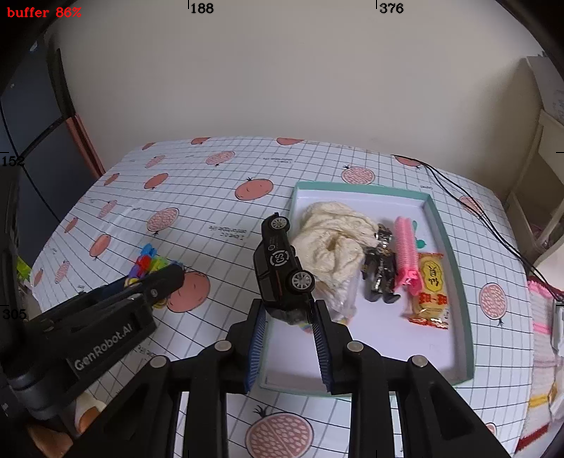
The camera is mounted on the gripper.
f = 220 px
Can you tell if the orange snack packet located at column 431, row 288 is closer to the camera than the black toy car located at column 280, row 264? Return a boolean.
False
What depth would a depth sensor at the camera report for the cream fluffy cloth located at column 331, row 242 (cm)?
22.5
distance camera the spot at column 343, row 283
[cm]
21.1
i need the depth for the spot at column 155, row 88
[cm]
51.7
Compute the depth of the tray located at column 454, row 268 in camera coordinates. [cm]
22.1
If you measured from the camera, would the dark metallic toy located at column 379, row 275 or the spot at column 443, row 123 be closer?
dark metallic toy located at column 379, row 275
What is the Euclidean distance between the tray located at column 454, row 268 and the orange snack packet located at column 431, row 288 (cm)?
5.8
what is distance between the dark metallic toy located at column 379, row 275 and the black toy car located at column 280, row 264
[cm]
15.7
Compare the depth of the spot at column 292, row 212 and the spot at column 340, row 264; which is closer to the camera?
spot at column 340, row 264
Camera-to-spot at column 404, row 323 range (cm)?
21.3
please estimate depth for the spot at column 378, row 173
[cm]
39.0
